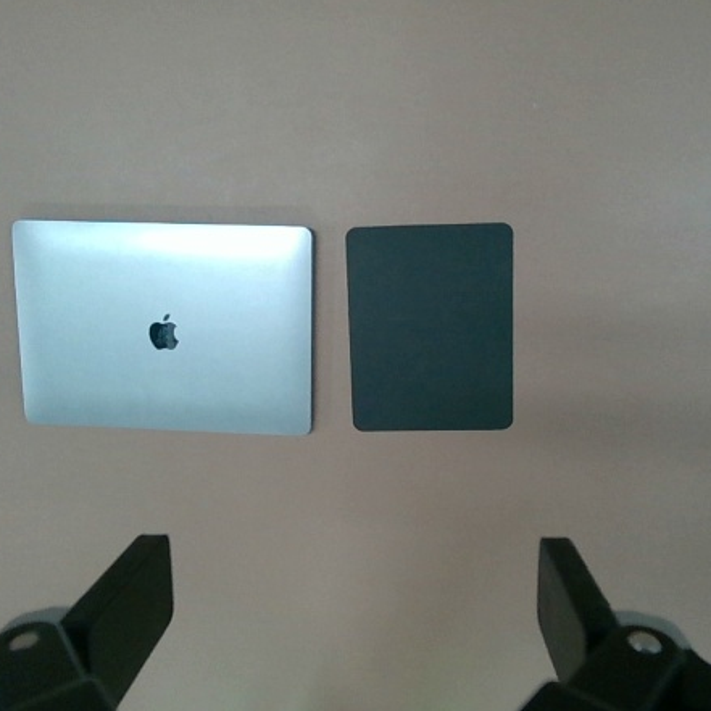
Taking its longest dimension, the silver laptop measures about 0.306 m.
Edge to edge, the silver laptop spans 0.209 m.
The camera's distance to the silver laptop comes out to 0.631 m.
